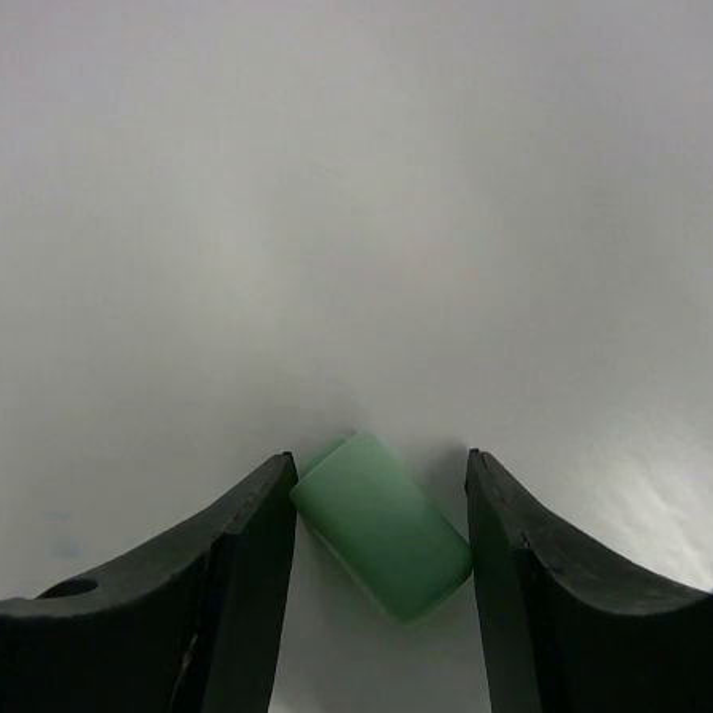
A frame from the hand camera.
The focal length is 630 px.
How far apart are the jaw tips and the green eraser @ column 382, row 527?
Roughly 2 cm
